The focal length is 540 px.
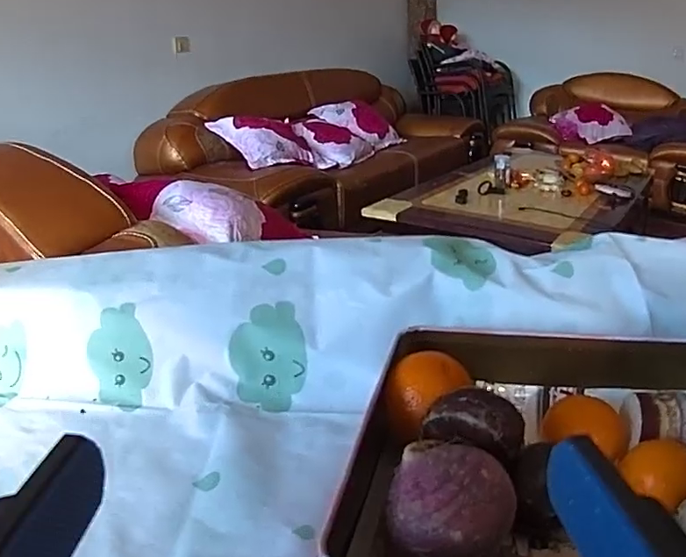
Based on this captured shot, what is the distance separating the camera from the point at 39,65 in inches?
79.04

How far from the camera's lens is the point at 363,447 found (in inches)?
7.55

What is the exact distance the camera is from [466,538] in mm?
153

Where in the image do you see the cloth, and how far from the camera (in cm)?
(182, 389), 29.3 cm

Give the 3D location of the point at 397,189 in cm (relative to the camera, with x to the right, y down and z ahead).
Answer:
(28.0, -45.5, 270.3)

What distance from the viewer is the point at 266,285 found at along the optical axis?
0.31 meters

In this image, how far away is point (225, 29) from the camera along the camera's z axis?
2827mm

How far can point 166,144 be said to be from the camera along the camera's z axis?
2412 mm

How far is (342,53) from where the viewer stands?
144.08 inches

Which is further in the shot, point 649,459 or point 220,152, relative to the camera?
point 220,152

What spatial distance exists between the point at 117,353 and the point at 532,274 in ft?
0.81

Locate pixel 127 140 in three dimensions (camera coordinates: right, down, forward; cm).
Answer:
(-107.9, -69.8, 249.1)

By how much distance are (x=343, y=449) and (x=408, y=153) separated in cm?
284.3

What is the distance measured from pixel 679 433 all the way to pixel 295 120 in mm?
2912

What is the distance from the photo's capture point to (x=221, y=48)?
2841 mm

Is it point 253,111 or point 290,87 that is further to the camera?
point 290,87

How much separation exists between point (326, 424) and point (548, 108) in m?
3.90

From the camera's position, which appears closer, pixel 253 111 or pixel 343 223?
pixel 343 223
